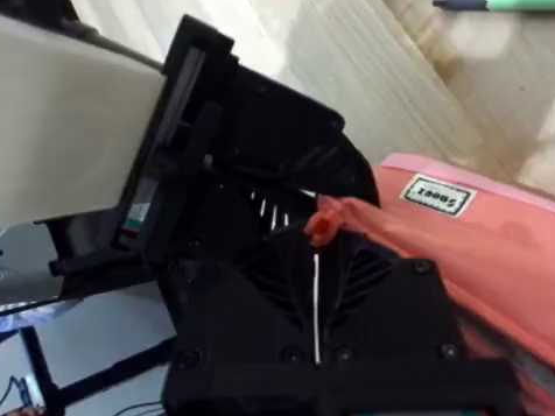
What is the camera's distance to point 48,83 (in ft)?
0.39

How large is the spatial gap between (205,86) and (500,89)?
0.16 m

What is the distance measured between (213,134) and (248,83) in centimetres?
2.8

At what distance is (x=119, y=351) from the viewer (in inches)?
62.62

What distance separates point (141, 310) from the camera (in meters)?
1.70

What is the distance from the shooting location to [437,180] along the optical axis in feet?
0.76

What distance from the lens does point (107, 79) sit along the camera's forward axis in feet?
0.45

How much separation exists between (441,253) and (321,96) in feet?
0.57

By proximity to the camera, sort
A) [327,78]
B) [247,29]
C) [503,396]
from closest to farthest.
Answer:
[503,396]
[327,78]
[247,29]

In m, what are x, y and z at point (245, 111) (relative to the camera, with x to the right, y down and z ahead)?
(-0.013, -0.041, 0.180)

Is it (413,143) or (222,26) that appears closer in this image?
(413,143)

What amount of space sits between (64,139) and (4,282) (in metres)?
0.27

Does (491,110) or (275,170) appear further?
(491,110)

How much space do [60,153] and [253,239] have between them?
0.09m

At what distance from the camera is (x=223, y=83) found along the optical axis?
171mm

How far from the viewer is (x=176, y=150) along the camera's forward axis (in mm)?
172

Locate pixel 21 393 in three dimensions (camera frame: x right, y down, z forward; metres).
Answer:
(-0.719, 0.524, 1.275)

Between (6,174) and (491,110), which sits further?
(491,110)

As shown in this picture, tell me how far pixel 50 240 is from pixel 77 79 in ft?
0.93

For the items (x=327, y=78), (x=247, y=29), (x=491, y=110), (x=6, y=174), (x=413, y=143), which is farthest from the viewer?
(x=247, y=29)

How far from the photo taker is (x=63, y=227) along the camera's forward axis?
0.38 meters

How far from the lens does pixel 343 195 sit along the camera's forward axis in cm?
21.4

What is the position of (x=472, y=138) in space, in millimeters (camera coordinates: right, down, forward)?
(115, -41, 242)
